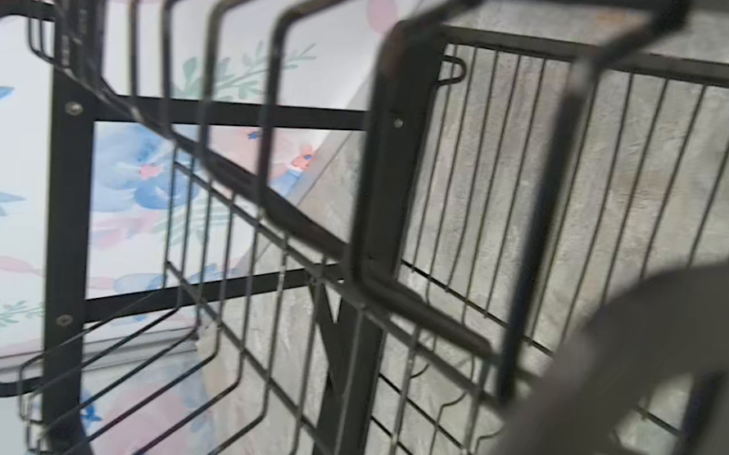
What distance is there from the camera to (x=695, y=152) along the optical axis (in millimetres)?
265

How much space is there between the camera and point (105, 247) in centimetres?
59.1

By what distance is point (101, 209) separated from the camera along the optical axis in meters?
0.54

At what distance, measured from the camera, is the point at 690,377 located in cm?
5.8

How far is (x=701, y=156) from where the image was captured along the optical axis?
26.2 cm

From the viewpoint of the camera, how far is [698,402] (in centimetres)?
6.1
